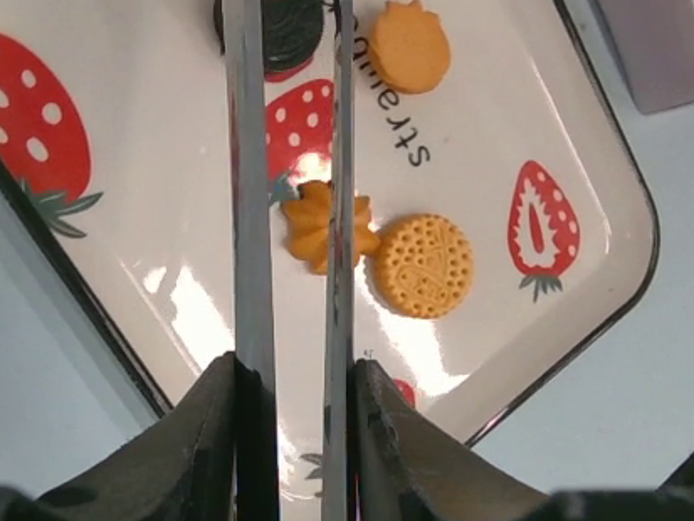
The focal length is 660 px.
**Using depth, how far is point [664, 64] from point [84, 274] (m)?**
0.302 m

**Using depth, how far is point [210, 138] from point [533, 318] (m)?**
0.185 m

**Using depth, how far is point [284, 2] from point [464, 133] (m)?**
0.106 m

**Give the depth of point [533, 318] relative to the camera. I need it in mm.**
341 mm

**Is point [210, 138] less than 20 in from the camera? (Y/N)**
Y

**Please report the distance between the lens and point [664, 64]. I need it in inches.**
13.8 in

